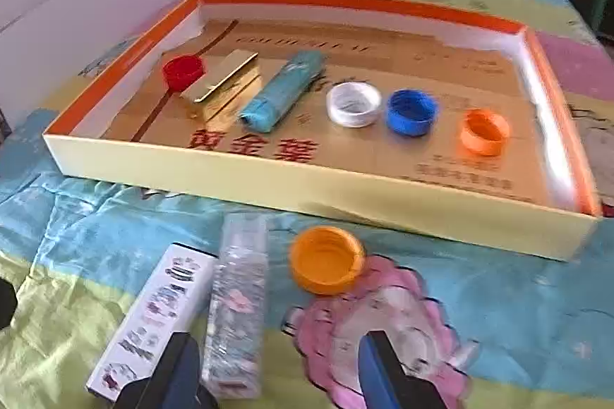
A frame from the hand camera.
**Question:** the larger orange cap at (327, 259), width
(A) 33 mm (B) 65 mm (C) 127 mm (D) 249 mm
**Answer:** A

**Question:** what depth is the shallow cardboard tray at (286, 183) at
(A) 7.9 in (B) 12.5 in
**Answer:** A

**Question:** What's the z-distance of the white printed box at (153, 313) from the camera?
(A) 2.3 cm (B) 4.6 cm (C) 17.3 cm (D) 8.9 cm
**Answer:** C

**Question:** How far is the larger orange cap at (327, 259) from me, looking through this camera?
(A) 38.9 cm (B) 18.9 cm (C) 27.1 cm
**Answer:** B

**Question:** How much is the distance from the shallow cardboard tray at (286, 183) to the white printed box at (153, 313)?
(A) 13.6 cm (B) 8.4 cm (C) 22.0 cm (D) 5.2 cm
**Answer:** B

